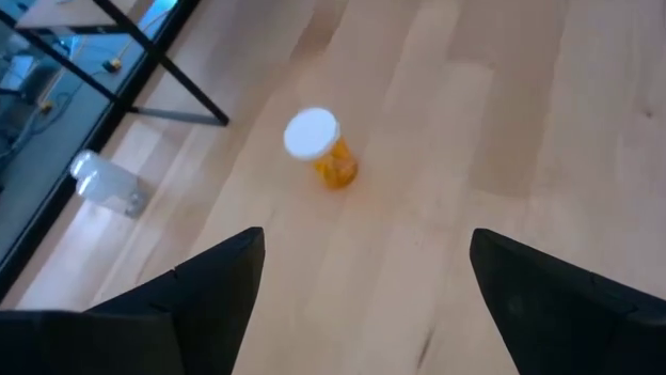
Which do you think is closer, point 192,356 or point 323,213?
point 192,356

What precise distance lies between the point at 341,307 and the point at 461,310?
0.09m

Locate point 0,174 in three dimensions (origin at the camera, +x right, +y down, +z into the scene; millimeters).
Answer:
(-2283, -88, 2363)

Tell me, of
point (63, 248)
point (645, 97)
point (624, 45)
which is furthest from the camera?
point (63, 248)

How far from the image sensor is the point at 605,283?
0.07m

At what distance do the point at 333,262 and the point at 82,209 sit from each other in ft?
1.18

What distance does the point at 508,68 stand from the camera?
0.31 m

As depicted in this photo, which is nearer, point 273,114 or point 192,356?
point 192,356

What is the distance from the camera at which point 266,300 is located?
297 mm

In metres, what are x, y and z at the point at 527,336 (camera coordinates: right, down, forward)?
(0.045, 0.034, 0.078)

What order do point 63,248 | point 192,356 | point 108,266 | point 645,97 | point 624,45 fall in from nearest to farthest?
point 192,356, point 645,97, point 624,45, point 108,266, point 63,248

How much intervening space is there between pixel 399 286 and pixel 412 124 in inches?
5.86

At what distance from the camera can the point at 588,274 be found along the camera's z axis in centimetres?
7.2

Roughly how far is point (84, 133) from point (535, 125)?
1.814 feet

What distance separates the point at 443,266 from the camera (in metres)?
0.26

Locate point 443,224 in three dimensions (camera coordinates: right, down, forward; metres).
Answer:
(0.087, 0.029, 0.271)

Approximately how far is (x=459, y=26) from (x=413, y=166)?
0.17 m

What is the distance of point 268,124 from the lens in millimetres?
391

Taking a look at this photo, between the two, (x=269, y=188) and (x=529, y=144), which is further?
(x=269, y=188)

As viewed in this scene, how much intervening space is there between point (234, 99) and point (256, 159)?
0.11 metres

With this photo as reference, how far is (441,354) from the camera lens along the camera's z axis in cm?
23.2

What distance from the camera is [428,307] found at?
0.25 meters

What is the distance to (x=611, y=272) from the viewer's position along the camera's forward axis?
0.715 ft
